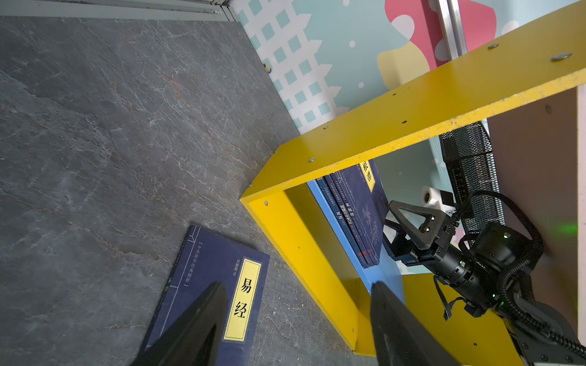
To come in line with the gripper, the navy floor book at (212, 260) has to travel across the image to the right.
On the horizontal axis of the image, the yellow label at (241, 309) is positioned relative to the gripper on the left.
